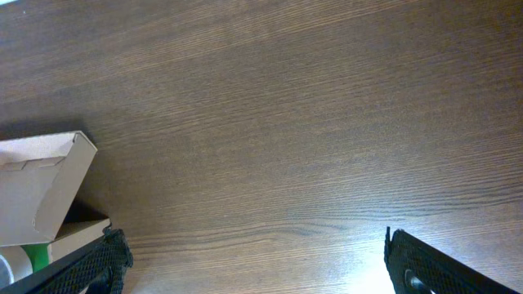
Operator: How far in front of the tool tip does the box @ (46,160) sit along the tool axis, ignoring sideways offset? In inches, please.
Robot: ~10.4 inches.
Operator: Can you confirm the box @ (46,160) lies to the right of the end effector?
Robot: No.
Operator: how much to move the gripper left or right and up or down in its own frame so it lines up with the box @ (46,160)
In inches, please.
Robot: Left 12.2 inches, down 4.2 inches.
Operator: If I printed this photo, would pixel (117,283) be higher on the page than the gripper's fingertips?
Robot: No.
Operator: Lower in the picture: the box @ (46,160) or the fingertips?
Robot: The fingertips.
